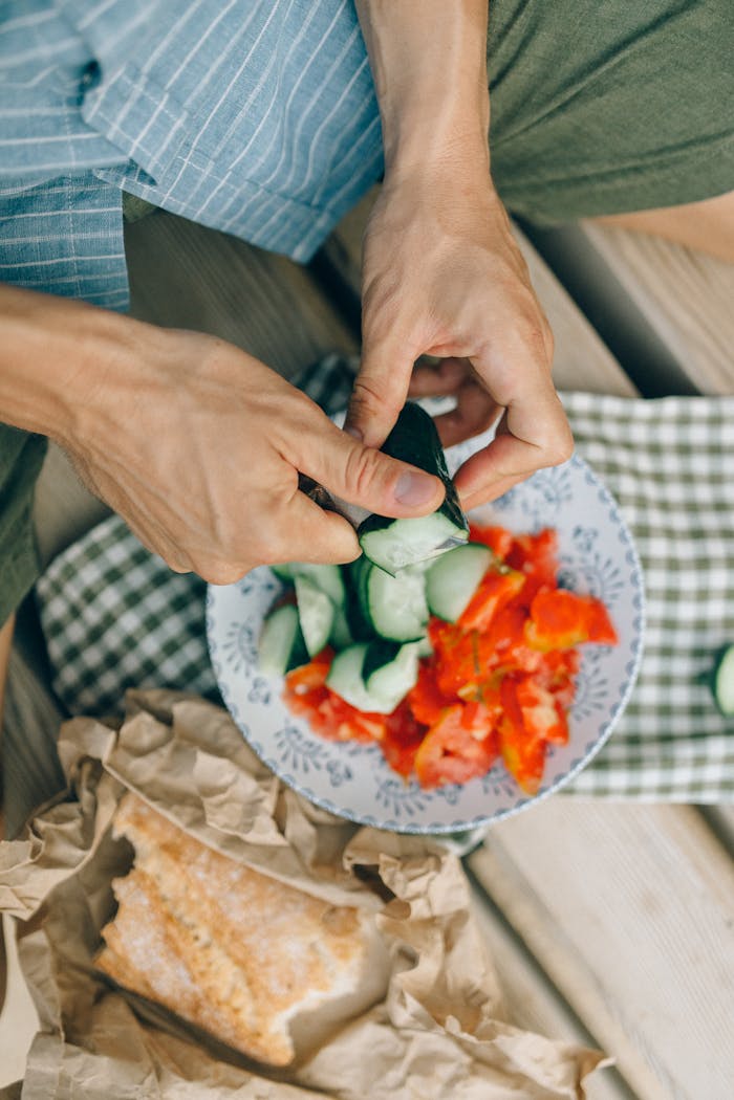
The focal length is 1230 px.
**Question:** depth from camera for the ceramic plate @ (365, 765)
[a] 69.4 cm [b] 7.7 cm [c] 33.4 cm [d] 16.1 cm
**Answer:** [a] 69.4 cm

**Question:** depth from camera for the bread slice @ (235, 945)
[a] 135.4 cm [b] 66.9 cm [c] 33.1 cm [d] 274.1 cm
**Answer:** [b] 66.9 cm

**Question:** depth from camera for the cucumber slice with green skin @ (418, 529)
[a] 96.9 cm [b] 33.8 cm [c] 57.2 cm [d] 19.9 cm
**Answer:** [c] 57.2 cm

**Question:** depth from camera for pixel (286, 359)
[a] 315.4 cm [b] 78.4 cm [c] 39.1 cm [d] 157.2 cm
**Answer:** [b] 78.4 cm

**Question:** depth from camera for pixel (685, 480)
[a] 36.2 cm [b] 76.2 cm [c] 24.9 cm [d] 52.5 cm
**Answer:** [b] 76.2 cm

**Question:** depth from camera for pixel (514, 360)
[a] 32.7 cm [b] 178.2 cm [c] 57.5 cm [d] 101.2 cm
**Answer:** [c] 57.5 cm

